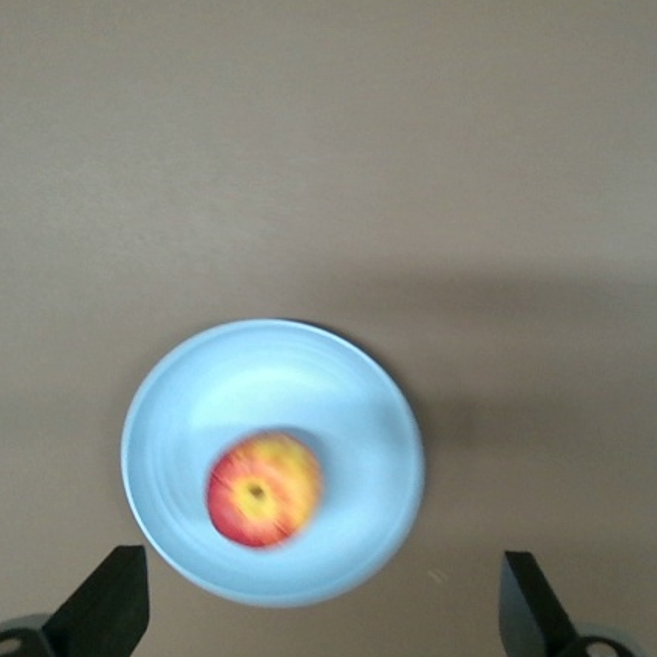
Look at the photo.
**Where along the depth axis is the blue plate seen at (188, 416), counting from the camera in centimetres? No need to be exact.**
41 cm or so.

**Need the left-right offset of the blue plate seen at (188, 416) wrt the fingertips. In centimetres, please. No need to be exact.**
11 cm to the left, approximately.

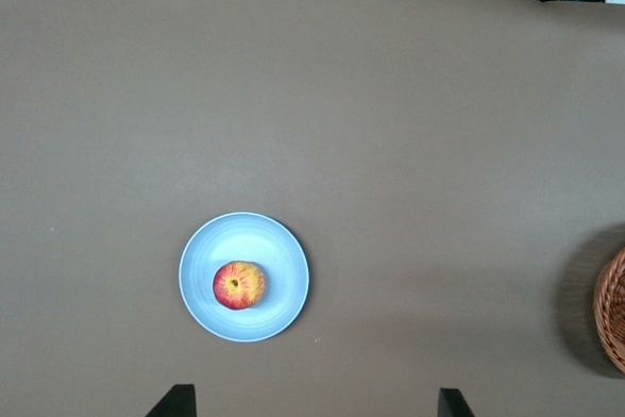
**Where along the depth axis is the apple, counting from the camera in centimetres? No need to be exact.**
59 cm or so.

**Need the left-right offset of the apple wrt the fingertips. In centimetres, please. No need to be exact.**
14 cm to the left, approximately.

